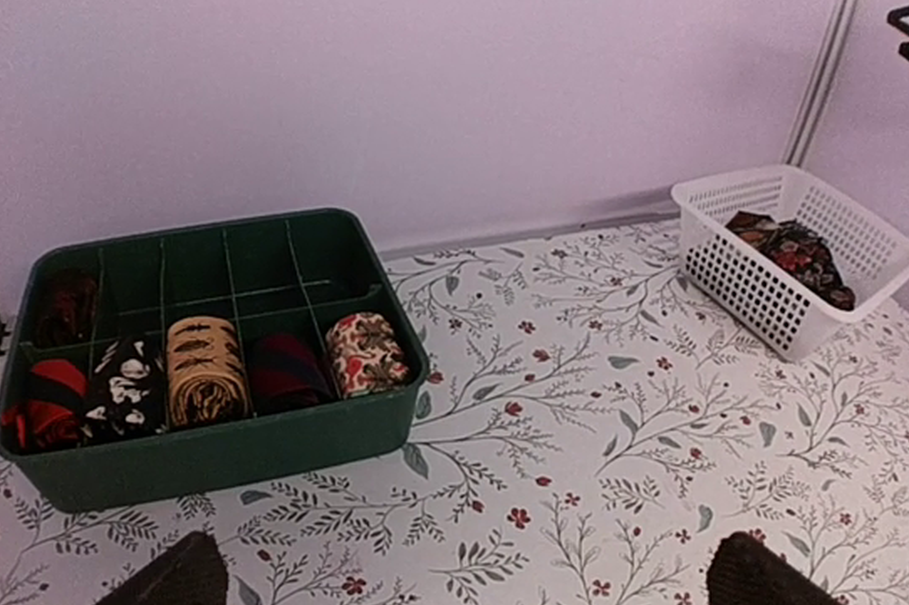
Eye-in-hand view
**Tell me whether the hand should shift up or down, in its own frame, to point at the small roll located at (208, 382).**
down

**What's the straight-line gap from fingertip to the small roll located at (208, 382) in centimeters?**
31.6 cm

